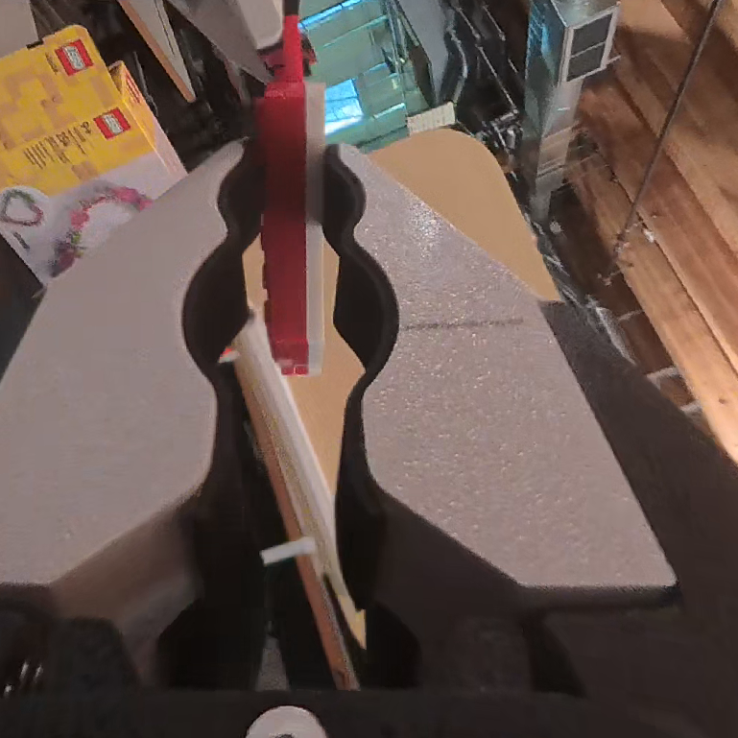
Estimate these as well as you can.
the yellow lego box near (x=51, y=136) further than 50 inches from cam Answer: no
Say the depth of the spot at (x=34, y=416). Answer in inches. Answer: Somewhere near 3.1 inches.
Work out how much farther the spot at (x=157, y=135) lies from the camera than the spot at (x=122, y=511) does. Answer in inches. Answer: Estimated 19.4 inches.
